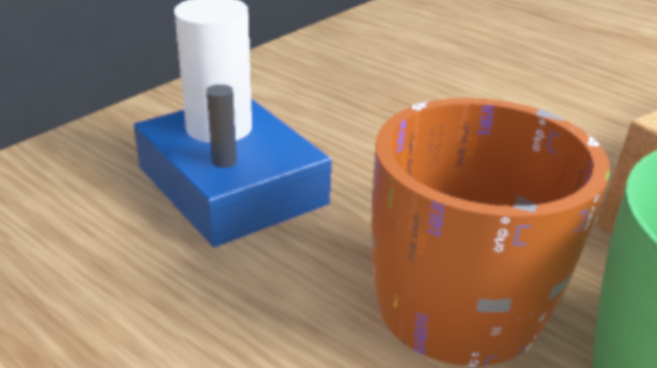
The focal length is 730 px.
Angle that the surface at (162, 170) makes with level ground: 90°
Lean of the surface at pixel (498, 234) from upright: 0°
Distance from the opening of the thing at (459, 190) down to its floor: 7 cm
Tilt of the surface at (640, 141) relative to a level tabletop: 90°
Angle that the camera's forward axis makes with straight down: 57°
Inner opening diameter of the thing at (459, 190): 7 cm
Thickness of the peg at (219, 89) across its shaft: 1 cm
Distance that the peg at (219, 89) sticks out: 3 cm
